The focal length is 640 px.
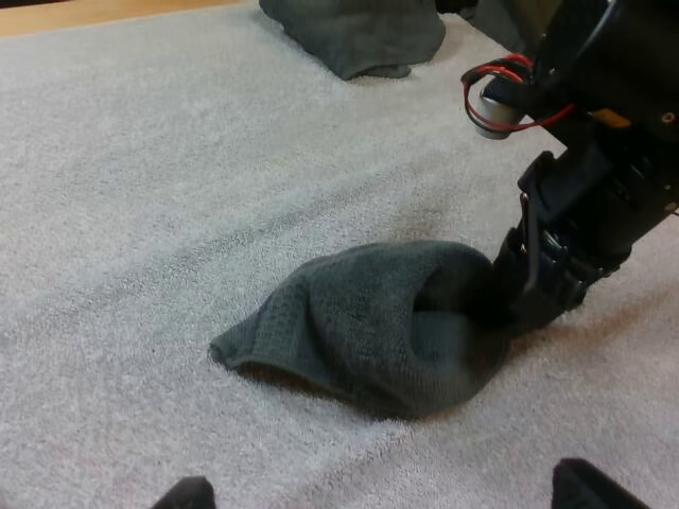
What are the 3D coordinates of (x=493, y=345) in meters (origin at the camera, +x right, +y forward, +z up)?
(0.088, 0.400, -0.050)

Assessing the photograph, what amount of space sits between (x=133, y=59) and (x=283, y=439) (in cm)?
33.6

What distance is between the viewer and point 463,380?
0.377 meters

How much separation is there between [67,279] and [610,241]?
0.988 ft

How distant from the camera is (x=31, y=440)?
0.328 metres

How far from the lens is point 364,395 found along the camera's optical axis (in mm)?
370

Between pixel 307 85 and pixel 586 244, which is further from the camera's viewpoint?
pixel 307 85

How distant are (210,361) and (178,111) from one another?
216mm

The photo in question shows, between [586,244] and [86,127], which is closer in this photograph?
[586,244]

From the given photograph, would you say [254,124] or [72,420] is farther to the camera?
[254,124]

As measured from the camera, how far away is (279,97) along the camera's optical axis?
530 millimetres

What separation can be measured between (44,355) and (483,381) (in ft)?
0.817

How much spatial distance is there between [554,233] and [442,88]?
0.289m

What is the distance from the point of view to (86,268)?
387mm

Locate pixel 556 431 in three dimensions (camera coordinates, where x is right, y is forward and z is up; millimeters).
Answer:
(123, 390, -100)

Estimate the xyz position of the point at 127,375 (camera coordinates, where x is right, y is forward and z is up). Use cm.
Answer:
(-12.1, 35.3, -6.0)

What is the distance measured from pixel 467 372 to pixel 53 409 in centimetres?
22.7

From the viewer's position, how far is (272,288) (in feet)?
1.338

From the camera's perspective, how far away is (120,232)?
16.10 inches

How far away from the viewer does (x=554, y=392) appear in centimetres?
40.7

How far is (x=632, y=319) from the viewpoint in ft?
1.516
